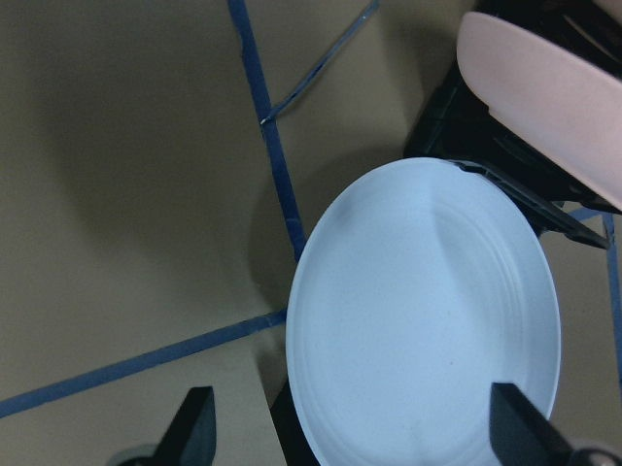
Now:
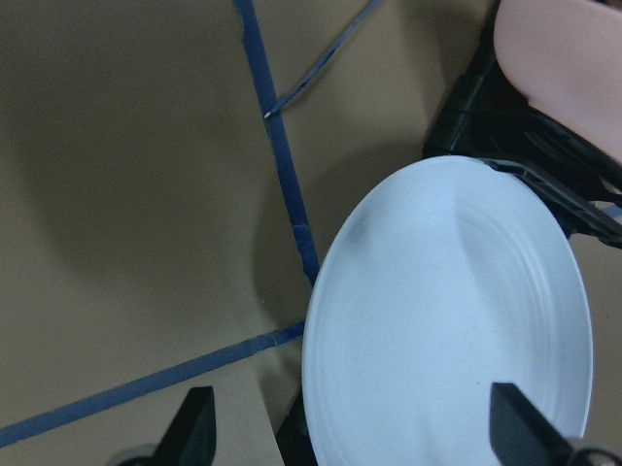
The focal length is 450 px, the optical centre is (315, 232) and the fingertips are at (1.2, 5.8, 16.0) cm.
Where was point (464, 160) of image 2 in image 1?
[436, 161]
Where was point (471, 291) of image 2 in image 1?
[446, 280]
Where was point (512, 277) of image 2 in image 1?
[486, 269]
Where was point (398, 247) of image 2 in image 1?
[378, 238]
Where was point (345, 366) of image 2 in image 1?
[328, 342]
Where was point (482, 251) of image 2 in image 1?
[457, 245]
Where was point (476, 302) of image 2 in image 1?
[450, 290]
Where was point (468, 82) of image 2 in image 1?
[444, 93]
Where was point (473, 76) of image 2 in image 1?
[448, 88]
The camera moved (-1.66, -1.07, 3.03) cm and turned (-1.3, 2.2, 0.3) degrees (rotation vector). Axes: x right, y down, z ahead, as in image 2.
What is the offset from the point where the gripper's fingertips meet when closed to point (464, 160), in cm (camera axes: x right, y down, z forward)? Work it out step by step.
In image 1: (436, 161)
Lens distortion: small
With the camera's turn undone = (436, 161) rotated by (1.3, -2.2, -0.3) degrees = (418, 151)
Shift in x = 418 - 464 = -46 px
Pixels from centre = 418 - 315 = 103 px
Depth = (focal length * move right - pixels from centre * move ahead) / shift = (450 * (-1.66) - 103 * 3.03) / (-46) = (-747 - 312.09) / (-46) = -1059.09 / (-46) = 23.0 cm
Right of the camera = (x - centre x) * depth / focal length = (464 - 315) * 23.0 / 450 = 7.6 cm
Down from the camera = (y - centre y) * depth / focal length = (160 - 232) * 23.0 / 450 = -3.7 cm
From the fingertips = (right, down, depth) - fingertips = (7.6, -3.7, 23.0) - (1.2, 5.8, 16.0) = (6.4, -9.5, 7.0) cm
Between the fingers? no
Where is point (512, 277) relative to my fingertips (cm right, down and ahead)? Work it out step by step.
In image 1: (486, 269)
Lens distortion: small
With the camera's turn undone = (486, 269) rotated by (1.3, -2.2, -0.3) degrees = (466, 257)
Shift in x = 466 - 512 = -46 px
Pixels from centre = 466 - 315 = 151 px
Depth = (focal length * move right - pixels from centre * move ahead) / shift = (450 * (-1.66) - 151 * 3.03) / (-46) = (-747 - 457.53) / (-46) = -1204.53 / (-46) = 26.2 cm
Right of the camera = (x - centre x) * depth / focal length = (512 - 315) * 26.2 / 450 = 11.5 cm
Down from the camera = (y - centre y) * depth / focal length = (277 - 232) * 26.2 / 450 = 2.6 cm
From the fingertips = (right, down, depth) - fingertips = (11.5, 2.6, 26.2) - (1.2, 5.8, 16.0) = (10.3, -3.2, 10.2) cm
Between the fingers? no
